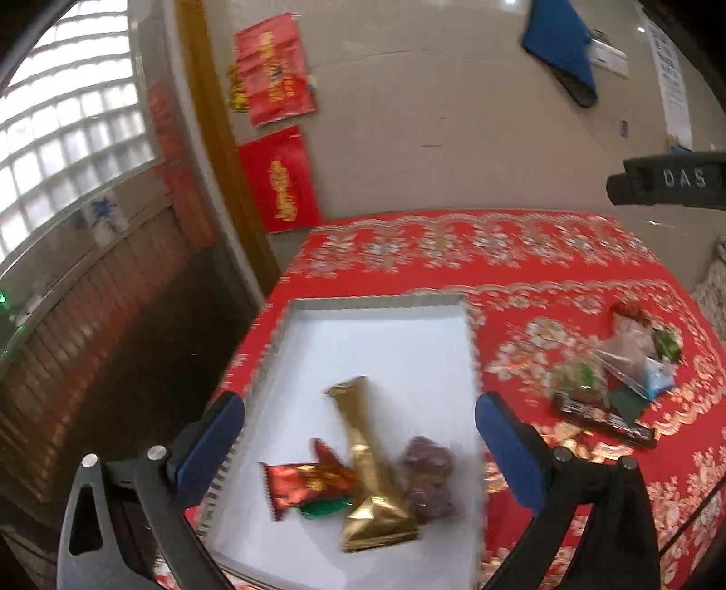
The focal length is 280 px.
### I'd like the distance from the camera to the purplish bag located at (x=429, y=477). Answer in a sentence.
In camera coordinates, the purplish bag located at (x=429, y=477) has a depth of 170 mm.

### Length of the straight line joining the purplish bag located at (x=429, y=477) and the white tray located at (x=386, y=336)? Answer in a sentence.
The purplish bag located at (x=429, y=477) and the white tray located at (x=386, y=336) are 186 mm apart.

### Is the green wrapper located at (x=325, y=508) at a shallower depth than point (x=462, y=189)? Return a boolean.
true

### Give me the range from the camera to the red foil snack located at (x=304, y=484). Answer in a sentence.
From the viewpoint of this photo, the red foil snack located at (x=304, y=484) is 173 mm away.

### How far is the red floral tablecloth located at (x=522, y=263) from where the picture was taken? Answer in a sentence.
The depth at the red floral tablecloth located at (x=522, y=263) is 402 mm.

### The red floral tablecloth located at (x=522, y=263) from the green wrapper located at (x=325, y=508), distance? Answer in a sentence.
The red floral tablecloth located at (x=522, y=263) and the green wrapper located at (x=325, y=508) sit about 442 mm from each other.

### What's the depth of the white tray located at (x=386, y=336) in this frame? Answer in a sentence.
Relative to the camera, the white tray located at (x=386, y=336) sits at a depth of 333 mm.

